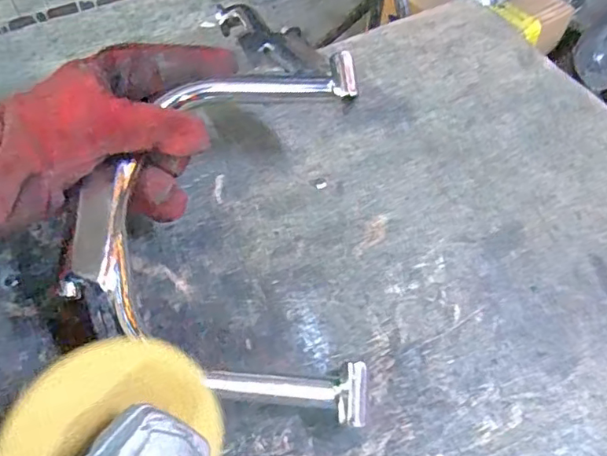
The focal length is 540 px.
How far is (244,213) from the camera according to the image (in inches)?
18.28

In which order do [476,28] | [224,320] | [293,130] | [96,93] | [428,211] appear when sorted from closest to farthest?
[96,93]
[224,320]
[428,211]
[293,130]
[476,28]

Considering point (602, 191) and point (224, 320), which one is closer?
point (224, 320)

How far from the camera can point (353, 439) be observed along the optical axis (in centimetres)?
36.4

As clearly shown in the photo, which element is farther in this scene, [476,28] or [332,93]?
[476,28]

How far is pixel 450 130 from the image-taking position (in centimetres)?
52.8

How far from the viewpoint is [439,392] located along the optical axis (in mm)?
382

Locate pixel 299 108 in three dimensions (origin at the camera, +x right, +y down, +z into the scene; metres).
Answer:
(-0.004, -0.117, 0.533)

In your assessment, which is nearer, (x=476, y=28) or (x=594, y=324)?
(x=594, y=324)

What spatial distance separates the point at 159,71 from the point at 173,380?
22.0cm

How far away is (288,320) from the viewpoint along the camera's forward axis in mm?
408

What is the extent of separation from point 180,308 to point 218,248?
0.058 metres

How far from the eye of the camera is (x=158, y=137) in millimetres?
363

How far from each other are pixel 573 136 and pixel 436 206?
17.1cm

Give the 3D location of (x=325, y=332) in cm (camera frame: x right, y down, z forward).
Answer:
(1.7, 7.8, 40.4)

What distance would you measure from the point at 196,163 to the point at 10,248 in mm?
167

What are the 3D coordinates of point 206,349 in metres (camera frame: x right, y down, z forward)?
(-0.071, 0.088, 0.396)

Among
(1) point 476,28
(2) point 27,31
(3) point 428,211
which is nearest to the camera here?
(3) point 428,211

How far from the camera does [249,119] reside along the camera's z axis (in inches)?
20.61

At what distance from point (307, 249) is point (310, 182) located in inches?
2.78

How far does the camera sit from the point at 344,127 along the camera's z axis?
0.526 metres

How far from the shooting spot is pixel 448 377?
1.274ft

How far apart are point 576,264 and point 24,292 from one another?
44.1cm
